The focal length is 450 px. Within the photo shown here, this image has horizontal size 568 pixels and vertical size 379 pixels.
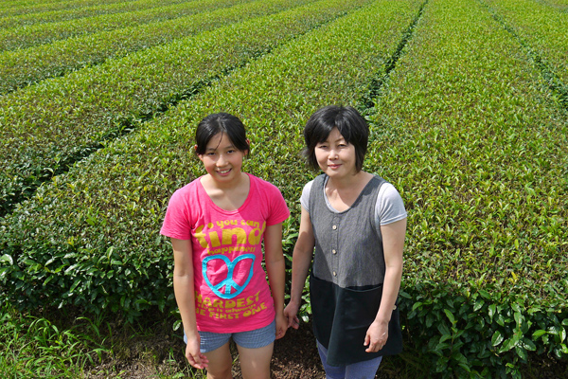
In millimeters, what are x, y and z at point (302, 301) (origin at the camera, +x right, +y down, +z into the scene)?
(133, 810, 3229)

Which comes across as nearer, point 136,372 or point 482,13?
point 136,372

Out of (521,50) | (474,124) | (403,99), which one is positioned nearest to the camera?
(474,124)

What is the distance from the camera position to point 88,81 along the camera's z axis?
7.30 metres

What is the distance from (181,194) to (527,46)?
11301mm

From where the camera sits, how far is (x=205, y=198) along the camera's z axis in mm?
2139

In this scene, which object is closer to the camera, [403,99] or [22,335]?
[22,335]

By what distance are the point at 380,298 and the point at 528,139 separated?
3.47 metres

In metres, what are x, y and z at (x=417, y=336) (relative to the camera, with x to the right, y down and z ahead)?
(0.87, 0.96, 2.92)

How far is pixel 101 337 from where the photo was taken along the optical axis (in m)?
3.47

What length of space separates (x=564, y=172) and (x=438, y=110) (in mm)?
2082

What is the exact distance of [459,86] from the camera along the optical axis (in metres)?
6.64

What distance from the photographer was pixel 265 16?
16406mm

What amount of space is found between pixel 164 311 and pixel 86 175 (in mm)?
1506

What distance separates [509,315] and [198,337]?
5.65ft

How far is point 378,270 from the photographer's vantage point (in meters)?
2.07

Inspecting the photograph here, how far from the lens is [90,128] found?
577 centimetres

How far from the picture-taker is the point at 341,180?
81.9 inches

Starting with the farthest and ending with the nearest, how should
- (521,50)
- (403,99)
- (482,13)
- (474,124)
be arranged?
(482,13) → (521,50) → (403,99) → (474,124)

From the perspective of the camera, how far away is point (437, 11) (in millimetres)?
17016

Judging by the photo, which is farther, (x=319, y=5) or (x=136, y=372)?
(x=319, y=5)

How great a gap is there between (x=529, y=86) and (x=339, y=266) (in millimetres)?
6026

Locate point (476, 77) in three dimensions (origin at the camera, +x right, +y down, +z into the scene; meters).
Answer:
(3.07, -1.79, 7.12)
